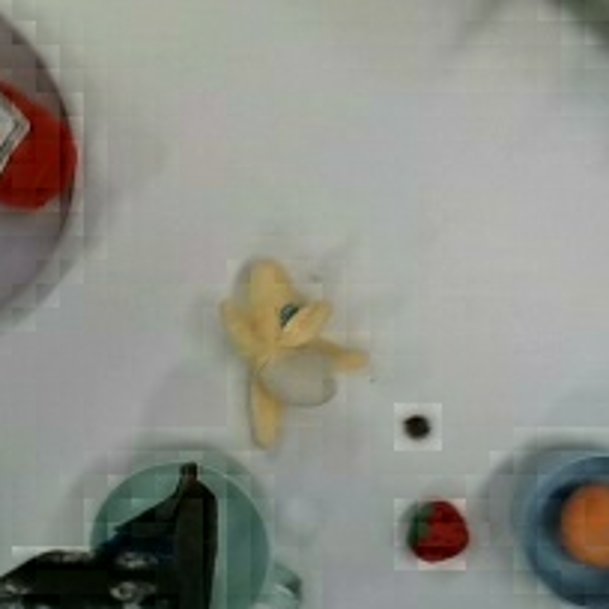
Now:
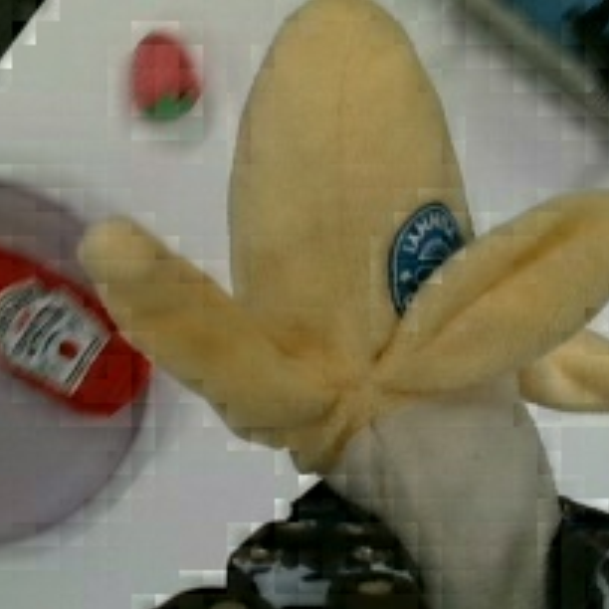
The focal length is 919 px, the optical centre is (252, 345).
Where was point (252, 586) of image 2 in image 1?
on the gripper
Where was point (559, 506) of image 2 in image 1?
on the gripper
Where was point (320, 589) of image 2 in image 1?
on the gripper
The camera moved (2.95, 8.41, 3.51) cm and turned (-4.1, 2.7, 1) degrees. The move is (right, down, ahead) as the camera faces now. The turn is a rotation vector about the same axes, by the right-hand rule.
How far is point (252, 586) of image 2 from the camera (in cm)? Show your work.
In image 1: it moves with the camera, so can't triangulate
Depth by eye ≈ 12.3 cm
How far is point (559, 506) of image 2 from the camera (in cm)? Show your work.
In image 1: it moves with the camera, so can't triangulate
Depth by eye ≈ 14.9 cm
